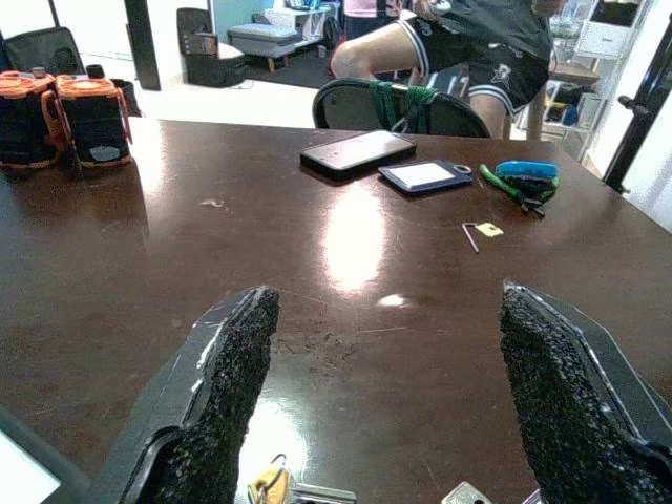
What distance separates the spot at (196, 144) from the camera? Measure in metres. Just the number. 0.60
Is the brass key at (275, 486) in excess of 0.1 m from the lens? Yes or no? Yes
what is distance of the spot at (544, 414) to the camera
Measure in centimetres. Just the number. 8
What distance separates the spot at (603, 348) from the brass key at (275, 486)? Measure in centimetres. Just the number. 18
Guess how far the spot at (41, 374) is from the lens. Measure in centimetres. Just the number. 26
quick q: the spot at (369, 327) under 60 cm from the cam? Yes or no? Yes
